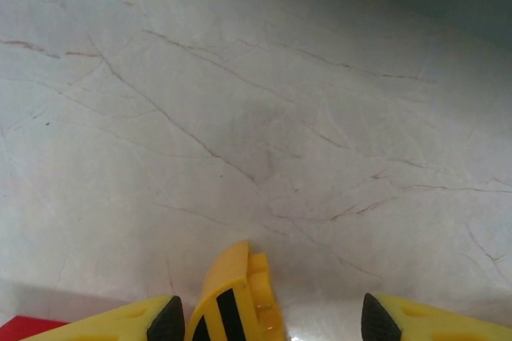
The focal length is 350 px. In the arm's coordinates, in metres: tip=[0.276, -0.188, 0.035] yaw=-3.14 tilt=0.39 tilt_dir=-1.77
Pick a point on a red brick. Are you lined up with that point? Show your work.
Red brick: pixel (18, 329)
Where the gripper would land: (272, 313)
Error right in the image ≈ -0.075 m
Error up in the image ≈ -0.010 m
Image right, in the arm's axes = (cos(yaw), sin(yaw)) = (cos(-3.14), sin(-3.14)) = (-1.000, -0.002)
Image up, in the arm's axes = (-sin(yaw), cos(yaw)) = (0.002, -1.000)
Move = error right * image right + error up * image up = -0.075 * (-1.000, -0.002) + (-0.010) * (0.002, -1.000) = (0.075, 0.010) m
Target = tip + move = (0.276, -0.188) + (0.075, 0.010) = (0.351, -0.178) m
Distance to move = sqrt(0.075^2 + 0.010^2) = 0.076 m
Lined up (within 0.02 m)? 0.076 >= 0.02, so no
